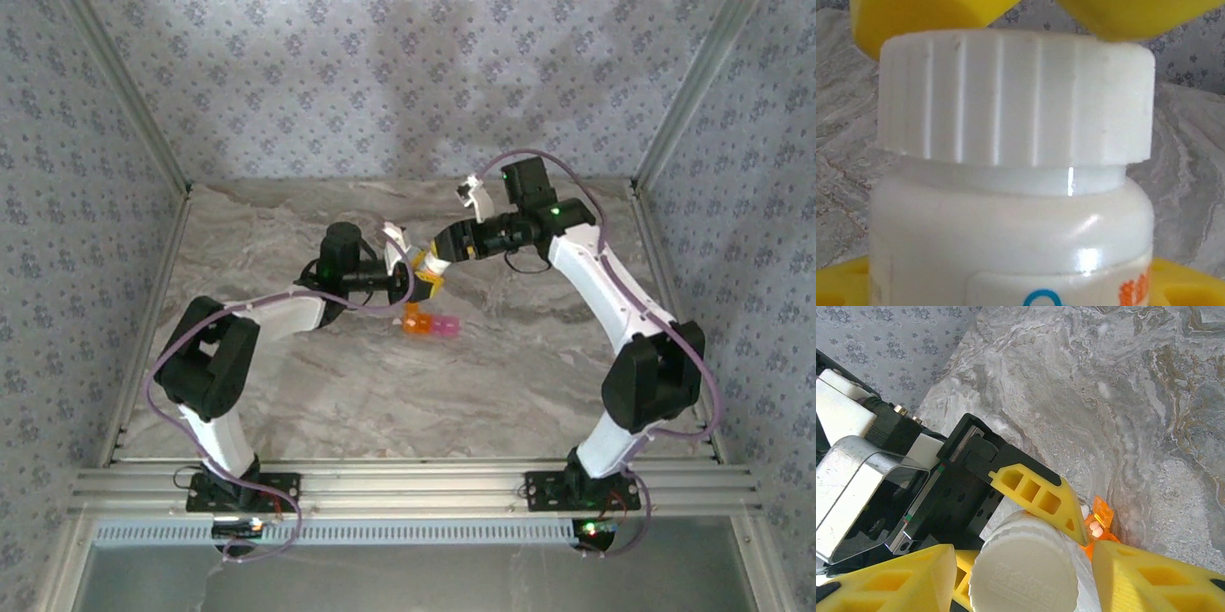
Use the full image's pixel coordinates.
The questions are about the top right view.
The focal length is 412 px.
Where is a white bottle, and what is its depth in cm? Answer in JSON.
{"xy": [1009, 284], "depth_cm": 4.5}
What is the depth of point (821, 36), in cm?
55.6
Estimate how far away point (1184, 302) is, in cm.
6.4
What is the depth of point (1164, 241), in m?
0.35
